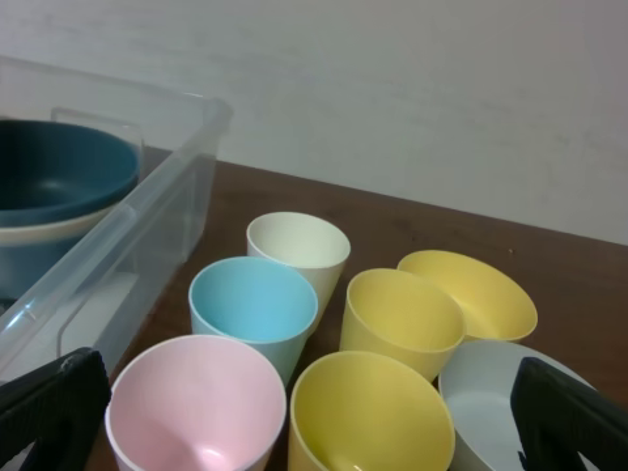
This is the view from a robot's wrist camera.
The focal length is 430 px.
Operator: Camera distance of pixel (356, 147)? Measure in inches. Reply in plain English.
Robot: From the lens, pixel (356, 147) is about 23.1 inches away.
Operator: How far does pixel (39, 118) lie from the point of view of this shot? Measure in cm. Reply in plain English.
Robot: The depth of pixel (39, 118) is 41.3 centimetres.
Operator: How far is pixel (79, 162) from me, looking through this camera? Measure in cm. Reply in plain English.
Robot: The distance from the camera to pixel (79, 162) is 39.9 centimetres.
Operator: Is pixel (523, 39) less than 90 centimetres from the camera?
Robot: yes
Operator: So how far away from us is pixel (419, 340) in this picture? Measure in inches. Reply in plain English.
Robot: From where the picture was taken, pixel (419, 340) is about 12.1 inches away.
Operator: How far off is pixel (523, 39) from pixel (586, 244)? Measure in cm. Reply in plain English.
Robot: Pixel (523, 39) lies at a distance from pixel (586, 244) of about 29.5 centimetres.
